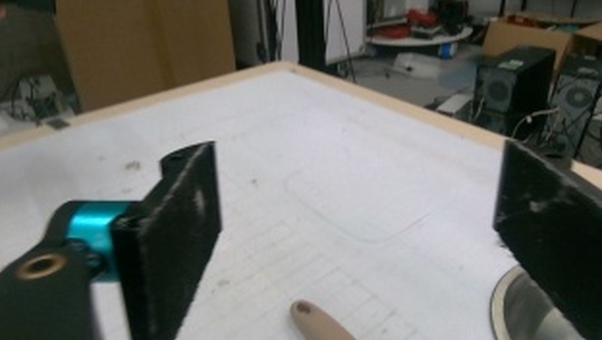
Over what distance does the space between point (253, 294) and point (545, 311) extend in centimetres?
20.3

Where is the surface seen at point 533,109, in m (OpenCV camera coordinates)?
(0.992, -0.260, 1.743)

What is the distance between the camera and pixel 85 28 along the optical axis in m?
1.72

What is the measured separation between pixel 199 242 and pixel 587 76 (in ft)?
5.89

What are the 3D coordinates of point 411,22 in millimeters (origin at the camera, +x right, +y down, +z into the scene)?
(767, -1022, 2832)

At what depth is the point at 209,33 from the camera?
6.447 ft

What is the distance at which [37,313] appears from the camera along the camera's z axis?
0.176 feet

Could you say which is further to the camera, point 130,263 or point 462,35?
point 462,35

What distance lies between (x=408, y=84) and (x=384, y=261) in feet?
7.42

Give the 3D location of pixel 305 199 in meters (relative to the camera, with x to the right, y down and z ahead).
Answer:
(0.005, 0.029, 0.415)

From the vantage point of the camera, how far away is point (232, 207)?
1.359 ft

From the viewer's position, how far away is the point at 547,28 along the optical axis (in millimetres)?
2393

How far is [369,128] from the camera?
0.55 meters

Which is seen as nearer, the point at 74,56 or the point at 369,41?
the point at 74,56

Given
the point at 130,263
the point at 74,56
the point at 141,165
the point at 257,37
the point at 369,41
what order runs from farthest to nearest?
the point at 369,41 → the point at 257,37 → the point at 74,56 → the point at 141,165 → the point at 130,263

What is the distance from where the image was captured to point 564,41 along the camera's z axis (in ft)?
6.97

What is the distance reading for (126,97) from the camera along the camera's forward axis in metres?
1.90

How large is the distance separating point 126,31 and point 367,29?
1.61 m

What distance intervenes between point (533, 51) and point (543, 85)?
0.16 meters

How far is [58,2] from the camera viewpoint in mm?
1645

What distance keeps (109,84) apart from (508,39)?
219.0 cm

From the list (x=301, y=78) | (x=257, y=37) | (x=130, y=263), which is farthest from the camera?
(x=257, y=37)

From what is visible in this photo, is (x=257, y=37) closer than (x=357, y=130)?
No
